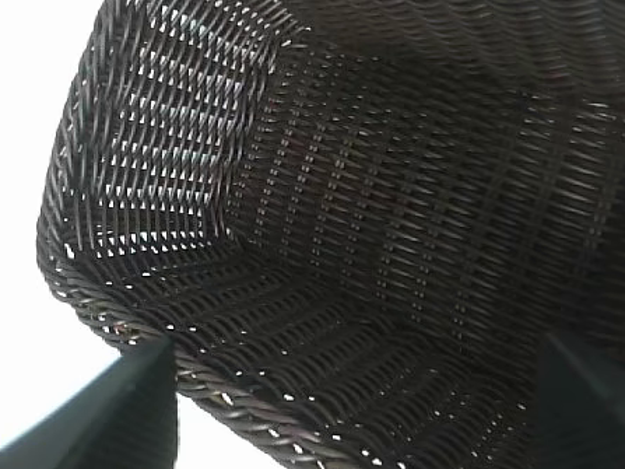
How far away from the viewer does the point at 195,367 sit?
272mm

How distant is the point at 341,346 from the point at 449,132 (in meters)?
0.114

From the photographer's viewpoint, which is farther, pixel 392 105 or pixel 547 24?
pixel 392 105

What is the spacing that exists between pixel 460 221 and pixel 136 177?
164mm

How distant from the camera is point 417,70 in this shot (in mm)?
351

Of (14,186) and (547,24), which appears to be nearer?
(547,24)

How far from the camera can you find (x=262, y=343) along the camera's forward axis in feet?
0.973

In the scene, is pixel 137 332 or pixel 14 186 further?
pixel 14 186

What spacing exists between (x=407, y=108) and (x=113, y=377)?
27.0 centimetres

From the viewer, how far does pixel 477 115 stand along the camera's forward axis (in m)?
0.331

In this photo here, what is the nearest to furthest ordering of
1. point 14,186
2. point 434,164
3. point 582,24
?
point 582,24 → point 434,164 → point 14,186

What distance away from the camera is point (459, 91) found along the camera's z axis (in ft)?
1.108

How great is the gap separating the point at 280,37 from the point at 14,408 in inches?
11.64

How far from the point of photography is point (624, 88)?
0.907 feet

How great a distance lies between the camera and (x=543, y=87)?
311 mm

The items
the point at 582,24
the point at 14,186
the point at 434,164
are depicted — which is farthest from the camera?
the point at 14,186

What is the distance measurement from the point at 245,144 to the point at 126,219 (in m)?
0.078

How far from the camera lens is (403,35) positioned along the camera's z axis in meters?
0.320

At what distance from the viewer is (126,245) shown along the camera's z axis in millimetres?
362

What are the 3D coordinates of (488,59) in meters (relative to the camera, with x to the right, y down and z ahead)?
(0.076, -0.075, 0.304)

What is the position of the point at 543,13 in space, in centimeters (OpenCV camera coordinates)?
(7.9, -7.6, 24.3)

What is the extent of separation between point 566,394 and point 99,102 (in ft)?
0.959

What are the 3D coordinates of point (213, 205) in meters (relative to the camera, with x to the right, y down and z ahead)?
(-0.055, -0.016, 0.399)
